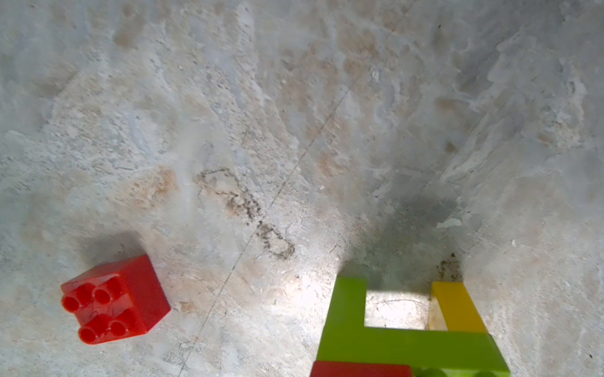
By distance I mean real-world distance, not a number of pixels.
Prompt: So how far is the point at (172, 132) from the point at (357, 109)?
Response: 8.6 centimeters

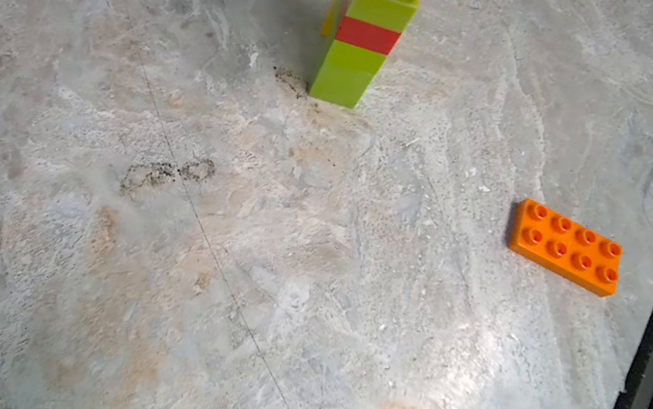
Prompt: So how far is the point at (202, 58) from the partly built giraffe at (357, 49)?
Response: 10.2 centimeters

